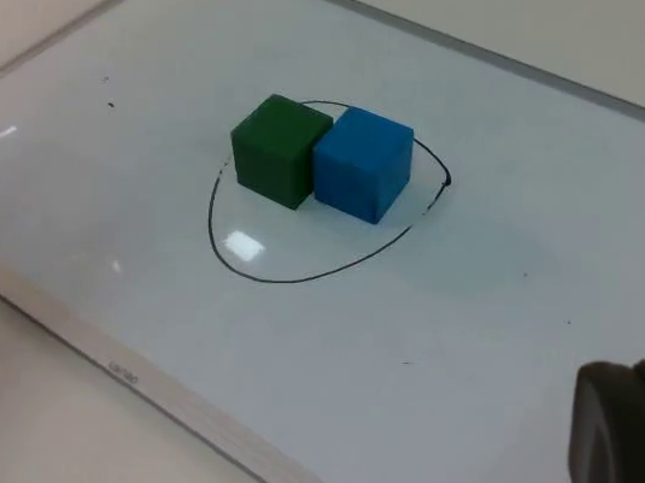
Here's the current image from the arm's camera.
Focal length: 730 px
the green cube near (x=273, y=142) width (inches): 2.2
